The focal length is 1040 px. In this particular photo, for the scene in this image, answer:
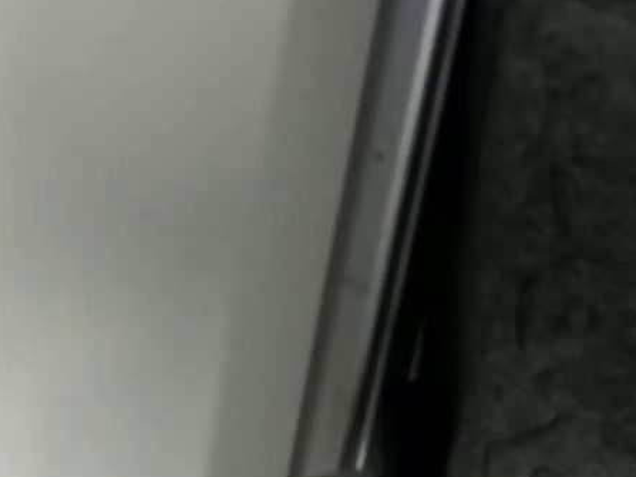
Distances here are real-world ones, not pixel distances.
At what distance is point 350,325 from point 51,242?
0.555 feet

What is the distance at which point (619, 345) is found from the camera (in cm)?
14.8

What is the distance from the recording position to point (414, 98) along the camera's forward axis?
13.9 centimetres

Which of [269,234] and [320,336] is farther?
[269,234]

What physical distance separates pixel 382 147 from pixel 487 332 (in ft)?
0.100

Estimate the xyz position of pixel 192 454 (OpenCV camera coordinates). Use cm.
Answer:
(-3.3, 5.7, 27.3)

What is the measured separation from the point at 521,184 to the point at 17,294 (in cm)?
20.3

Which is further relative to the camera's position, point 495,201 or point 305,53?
point 305,53

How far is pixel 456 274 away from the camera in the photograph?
0.148 meters

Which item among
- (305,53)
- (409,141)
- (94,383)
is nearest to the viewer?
(409,141)

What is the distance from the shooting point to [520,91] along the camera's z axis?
0.140 metres

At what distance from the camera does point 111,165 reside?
0.279 meters

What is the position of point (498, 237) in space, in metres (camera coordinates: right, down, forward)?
(0.025, 0.000, 0.145)

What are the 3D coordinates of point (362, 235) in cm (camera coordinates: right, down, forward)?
(0.6, 0.0, 14.5)

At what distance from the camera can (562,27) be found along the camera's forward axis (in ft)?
0.453

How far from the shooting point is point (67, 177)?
29.0 centimetres

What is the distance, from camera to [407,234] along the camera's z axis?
14.8 cm

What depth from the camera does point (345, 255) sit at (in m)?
0.147

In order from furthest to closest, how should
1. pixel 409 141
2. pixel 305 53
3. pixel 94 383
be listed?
pixel 94 383 > pixel 305 53 > pixel 409 141

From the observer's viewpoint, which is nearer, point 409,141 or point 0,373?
point 409,141

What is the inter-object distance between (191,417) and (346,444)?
12.5 cm

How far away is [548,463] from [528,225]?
3.7 cm

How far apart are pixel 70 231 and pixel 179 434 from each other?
64mm
